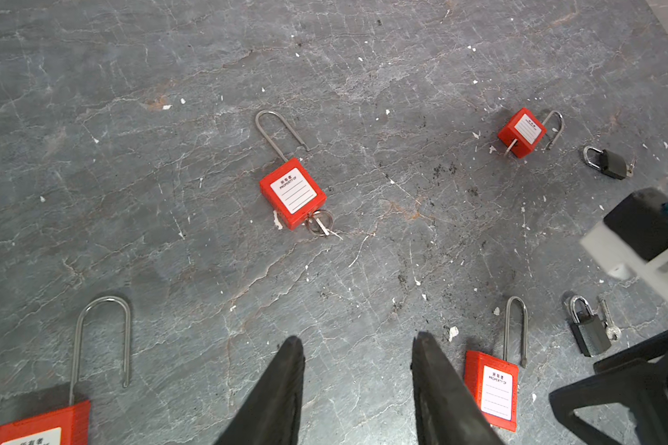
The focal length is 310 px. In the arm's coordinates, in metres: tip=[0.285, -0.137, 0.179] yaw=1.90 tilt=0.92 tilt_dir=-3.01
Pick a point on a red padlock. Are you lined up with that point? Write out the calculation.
Red padlock: pixel (44, 442)
Going straight down, the gripper lands at: (301, 342)
Gap right in the picture ≈ -0.143 m
Gap up in the picture ≈ -0.045 m
Picture right, in the arm's axes = (cos(yaw), sin(yaw)) = (cos(1.90), sin(1.90)) = (-0.323, 0.946)
Picture up, in the arm's axes = (-sin(yaw), cos(yaw)) = (-0.946, -0.323)
Move = gap right × picture right + gap up × picture up = -0.143 × (-0.323, 0.946) + (-0.045) × (-0.946, -0.323) = (0.089, -0.121) m
Target = tip + move = (0.285, -0.137) + (0.089, -0.121) = (0.374, -0.258) m
Distance to move = √(0.089² + (-0.121)²) = 0.150 m
Lined up (within 0.02 m)? 0.150 ≥ 0.02, so no
